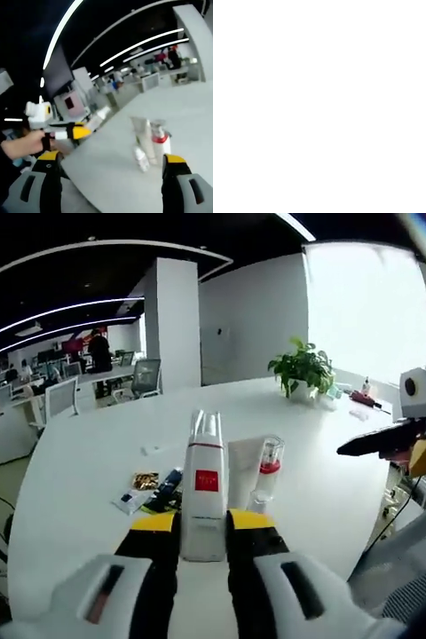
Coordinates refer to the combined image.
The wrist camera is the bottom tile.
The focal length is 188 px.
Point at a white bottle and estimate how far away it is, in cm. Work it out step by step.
Location: (204, 490)
Edge pixels: (183, 485), (225, 486)
Size in the image = √((225 - 183)² + (486 - 485)²) = 42 px
Actual size ≈ 2.6 cm
Depth = focal length × actual size / size in the image = 188 × 2.6 / 42 = 11.6 cm
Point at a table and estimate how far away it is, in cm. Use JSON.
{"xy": [72, 479], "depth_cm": 42.3}
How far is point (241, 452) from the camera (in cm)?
23.4
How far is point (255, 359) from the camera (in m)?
2.81
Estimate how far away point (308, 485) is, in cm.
38.7
